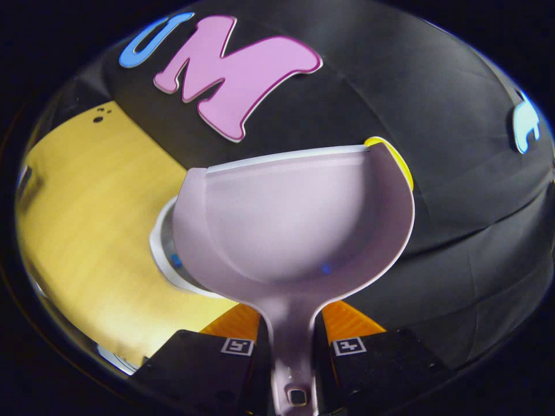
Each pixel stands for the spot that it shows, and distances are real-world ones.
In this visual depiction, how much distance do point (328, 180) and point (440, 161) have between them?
0.32 metres

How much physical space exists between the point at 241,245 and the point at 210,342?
107 mm

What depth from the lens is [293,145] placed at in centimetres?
37.3

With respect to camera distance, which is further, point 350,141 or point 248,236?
point 350,141

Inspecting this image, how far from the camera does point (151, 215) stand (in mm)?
414

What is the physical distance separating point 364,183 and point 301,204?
0.06 m

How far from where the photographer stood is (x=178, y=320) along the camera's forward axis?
314 millimetres

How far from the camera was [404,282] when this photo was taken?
0.46 m

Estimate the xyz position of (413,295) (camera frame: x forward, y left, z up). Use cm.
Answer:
(44.8, -47.1, -34.9)

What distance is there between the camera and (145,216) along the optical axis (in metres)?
0.40

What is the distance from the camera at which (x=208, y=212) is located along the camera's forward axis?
17.6cm

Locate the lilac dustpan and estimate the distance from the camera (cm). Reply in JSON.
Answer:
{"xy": [291, 225], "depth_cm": 16.0}

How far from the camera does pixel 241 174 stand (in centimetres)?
17.7

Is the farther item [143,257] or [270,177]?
[143,257]

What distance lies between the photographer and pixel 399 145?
0.937 feet

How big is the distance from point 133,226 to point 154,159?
10.43 inches

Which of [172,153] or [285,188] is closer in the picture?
[285,188]

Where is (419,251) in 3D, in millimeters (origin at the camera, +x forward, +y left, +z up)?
(438, -440, -153)

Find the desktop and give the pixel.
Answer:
[88, 208]
